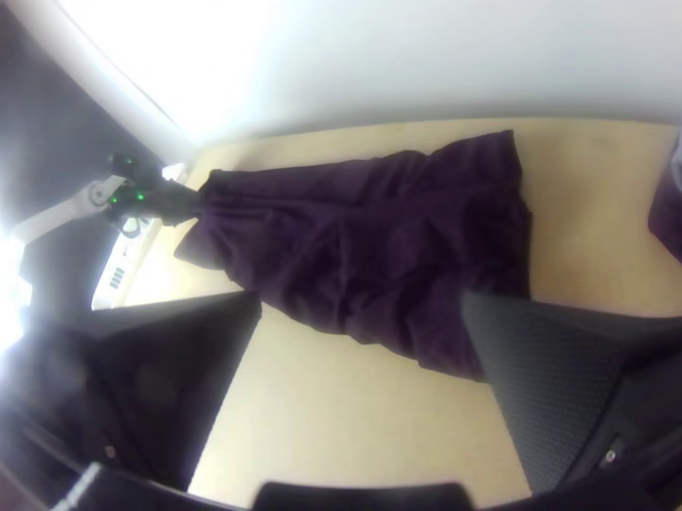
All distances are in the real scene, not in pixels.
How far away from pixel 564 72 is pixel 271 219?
0.494 m

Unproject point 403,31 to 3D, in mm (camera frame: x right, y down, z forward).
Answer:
(92, -340, 404)

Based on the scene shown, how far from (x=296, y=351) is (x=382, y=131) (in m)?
0.342

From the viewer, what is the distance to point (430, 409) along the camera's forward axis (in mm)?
277

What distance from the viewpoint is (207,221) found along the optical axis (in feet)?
1.858

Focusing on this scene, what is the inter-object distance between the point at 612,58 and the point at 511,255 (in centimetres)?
34.0

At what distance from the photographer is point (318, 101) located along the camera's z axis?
0.648m

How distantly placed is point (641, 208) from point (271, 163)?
59.2cm

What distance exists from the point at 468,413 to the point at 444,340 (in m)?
0.080

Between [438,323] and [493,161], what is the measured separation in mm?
180

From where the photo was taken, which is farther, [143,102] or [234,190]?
[143,102]

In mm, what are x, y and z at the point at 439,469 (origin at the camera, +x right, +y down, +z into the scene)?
(85, 203, 245)

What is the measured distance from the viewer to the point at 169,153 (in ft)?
4.575

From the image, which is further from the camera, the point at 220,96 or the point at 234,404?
the point at 220,96

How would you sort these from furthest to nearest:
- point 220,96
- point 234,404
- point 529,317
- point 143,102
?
point 143,102, point 220,96, point 234,404, point 529,317

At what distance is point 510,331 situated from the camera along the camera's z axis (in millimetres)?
77

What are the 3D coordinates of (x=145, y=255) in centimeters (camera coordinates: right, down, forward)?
(-50.8, 1.5, 73.7)

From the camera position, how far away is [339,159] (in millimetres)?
493

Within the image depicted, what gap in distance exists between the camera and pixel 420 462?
257 millimetres

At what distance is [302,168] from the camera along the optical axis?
1.669 ft

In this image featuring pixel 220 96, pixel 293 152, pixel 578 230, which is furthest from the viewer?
pixel 220 96

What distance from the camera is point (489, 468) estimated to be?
0.222 metres
